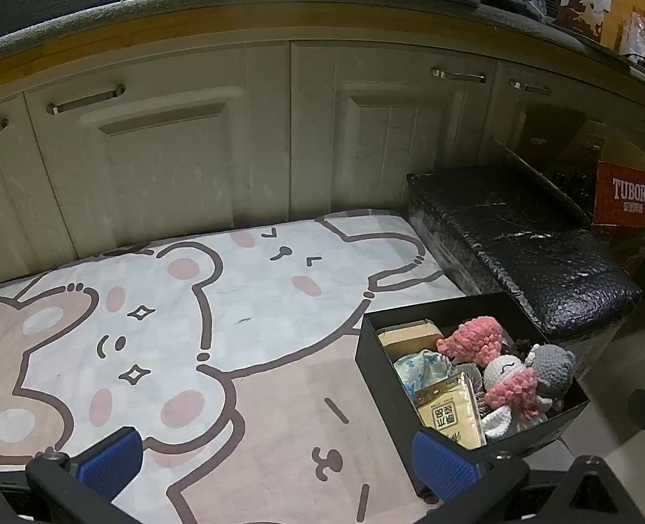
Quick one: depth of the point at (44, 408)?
36.1 centimetres from the camera.

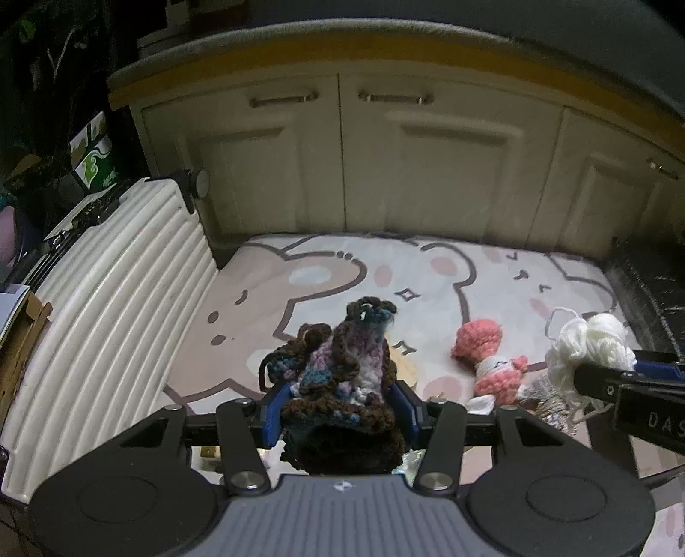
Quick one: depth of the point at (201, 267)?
48.0 centimetres from the camera.

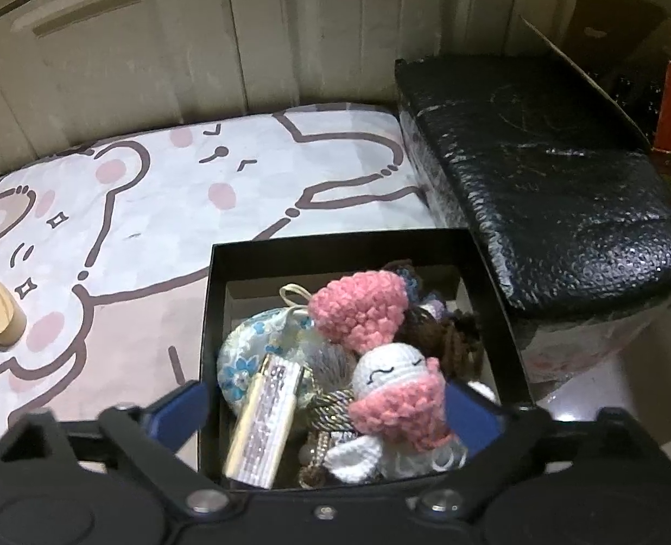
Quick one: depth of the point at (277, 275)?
31.7 centimetres from the camera.

